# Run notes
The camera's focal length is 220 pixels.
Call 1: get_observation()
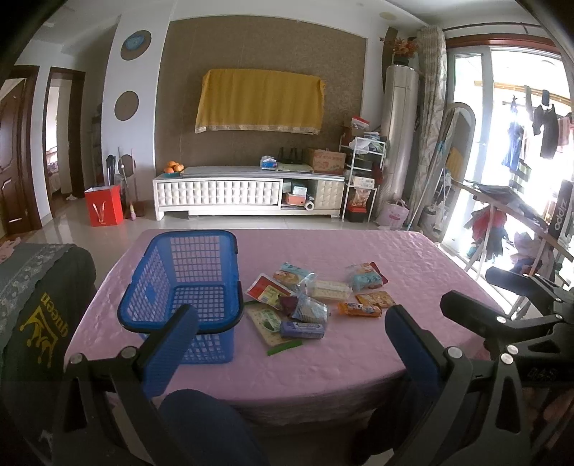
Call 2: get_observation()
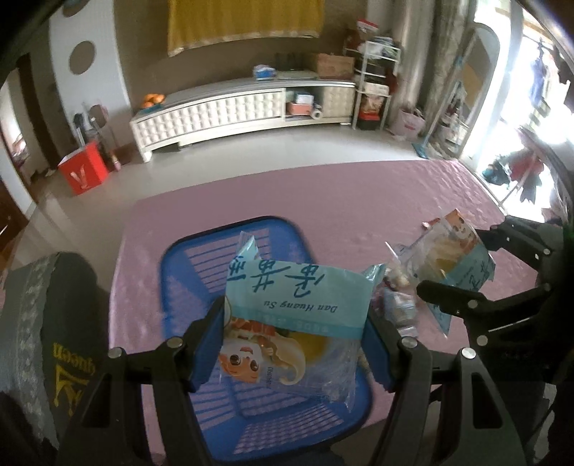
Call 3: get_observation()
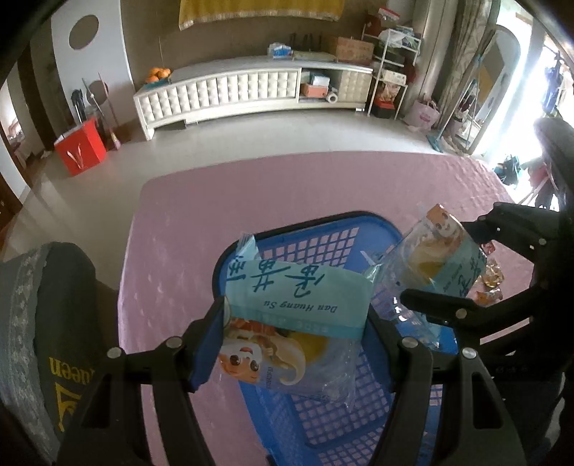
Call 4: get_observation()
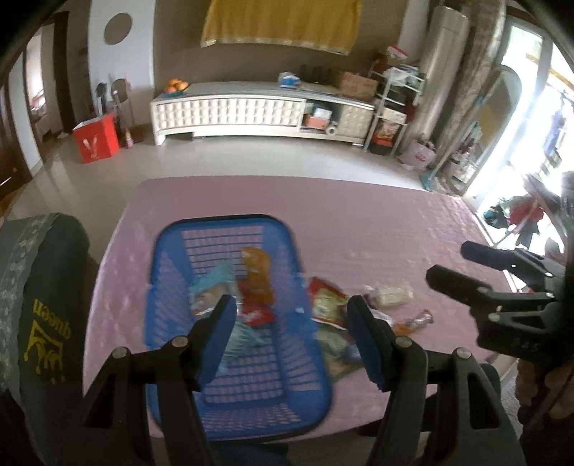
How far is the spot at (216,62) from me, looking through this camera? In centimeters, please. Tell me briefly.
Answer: The depth is 118 centimeters.
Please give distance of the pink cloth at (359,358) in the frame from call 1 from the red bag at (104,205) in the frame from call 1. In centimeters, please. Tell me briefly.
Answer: 211 centimeters
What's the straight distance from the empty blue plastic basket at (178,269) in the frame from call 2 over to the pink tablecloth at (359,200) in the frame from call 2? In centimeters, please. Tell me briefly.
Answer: Straight line: 40 centimeters.
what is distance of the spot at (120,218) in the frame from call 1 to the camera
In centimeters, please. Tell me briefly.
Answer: 156 centimeters.
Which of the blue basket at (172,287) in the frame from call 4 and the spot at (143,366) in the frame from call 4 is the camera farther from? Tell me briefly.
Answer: The blue basket at (172,287) in the frame from call 4 is the farther one.
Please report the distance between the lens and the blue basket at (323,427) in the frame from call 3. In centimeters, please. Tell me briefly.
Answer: About 20 centimeters from the camera.
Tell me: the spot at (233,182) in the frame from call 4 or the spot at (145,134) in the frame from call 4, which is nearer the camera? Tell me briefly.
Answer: The spot at (233,182) in the frame from call 4.
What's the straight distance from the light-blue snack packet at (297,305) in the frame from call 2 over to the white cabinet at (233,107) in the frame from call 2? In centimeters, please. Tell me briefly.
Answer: Looks like 154 centimeters.
